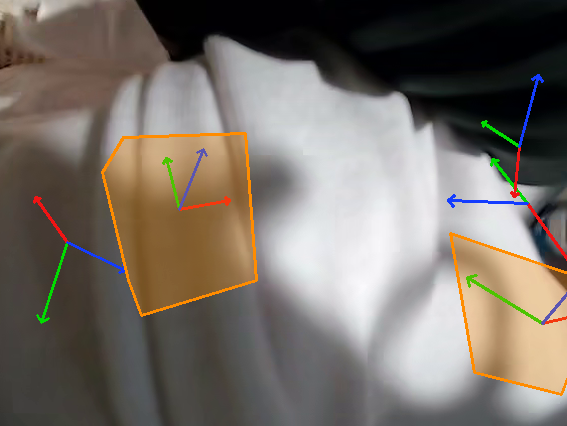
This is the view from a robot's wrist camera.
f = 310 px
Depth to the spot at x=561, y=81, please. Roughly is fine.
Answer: Measured from the camera, the spot at x=561, y=81 is 6 cm away.
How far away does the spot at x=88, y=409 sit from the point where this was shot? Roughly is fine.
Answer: From where the picture was taken, the spot at x=88, y=409 is about 5 cm away.
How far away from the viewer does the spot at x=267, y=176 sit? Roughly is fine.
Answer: The distance between the lens and the spot at x=267, y=176 is 6 cm.
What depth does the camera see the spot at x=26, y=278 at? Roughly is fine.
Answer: The depth of the spot at x=26, y=278 is 6 cm.
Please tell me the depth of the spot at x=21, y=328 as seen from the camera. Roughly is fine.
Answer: The camera depth at the spot at x=21, y=328 is 6 cm.
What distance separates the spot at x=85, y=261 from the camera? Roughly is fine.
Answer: Judging by eye, the spot at x=85, y=261 is 6 cm from the camera.
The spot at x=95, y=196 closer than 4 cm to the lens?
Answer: no
